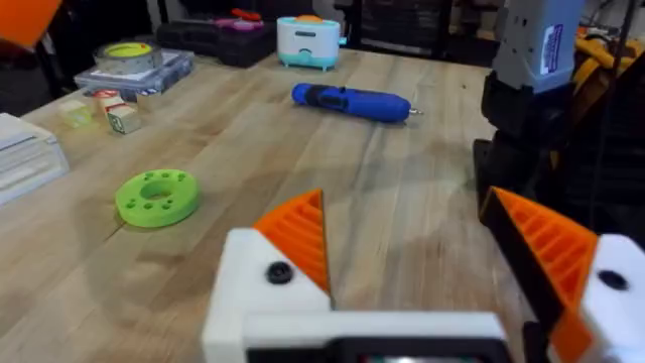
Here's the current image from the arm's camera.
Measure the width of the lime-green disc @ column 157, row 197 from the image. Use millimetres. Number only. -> 87
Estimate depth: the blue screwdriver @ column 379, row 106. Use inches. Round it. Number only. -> 23
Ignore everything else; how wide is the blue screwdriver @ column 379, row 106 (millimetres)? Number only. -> 41
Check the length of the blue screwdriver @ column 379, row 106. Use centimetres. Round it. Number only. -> 22
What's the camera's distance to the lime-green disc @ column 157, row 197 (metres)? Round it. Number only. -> 0.43
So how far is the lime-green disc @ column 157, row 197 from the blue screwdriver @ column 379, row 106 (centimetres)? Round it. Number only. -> 36
